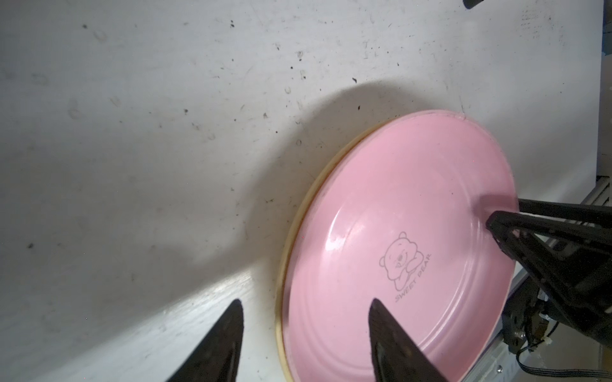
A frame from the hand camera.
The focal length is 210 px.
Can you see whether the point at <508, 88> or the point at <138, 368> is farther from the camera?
point at <508, 88>
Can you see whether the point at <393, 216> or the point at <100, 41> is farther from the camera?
point at <393, 216>
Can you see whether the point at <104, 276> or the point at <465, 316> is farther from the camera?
point at <465, 316>
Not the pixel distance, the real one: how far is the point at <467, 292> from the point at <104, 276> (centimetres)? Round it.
26
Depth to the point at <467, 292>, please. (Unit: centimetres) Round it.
19
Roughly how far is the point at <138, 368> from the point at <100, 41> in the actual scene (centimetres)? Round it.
14
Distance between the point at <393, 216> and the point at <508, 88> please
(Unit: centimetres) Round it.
21
